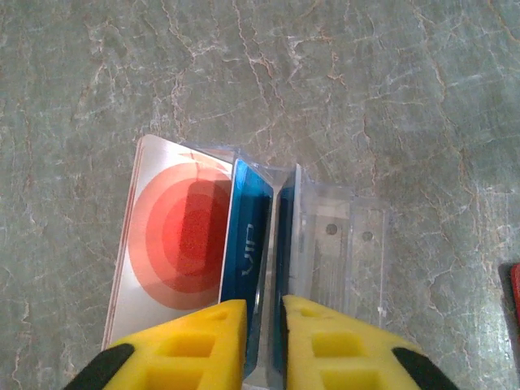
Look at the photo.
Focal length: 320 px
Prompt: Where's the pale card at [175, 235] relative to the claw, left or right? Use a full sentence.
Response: For alignment with the pale card at [175, 235], the direction of travel is left.

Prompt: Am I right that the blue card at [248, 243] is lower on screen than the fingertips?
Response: No.

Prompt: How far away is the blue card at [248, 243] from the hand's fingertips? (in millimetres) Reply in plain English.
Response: Distance from the fingertips to the blue card at [248, 243]: 37 mm.

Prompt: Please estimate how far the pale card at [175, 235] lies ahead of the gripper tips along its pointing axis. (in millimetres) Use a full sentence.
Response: The pale card at [175, 235] lies ahead of the gripper tips, along the gripper axis, by 23 mm.

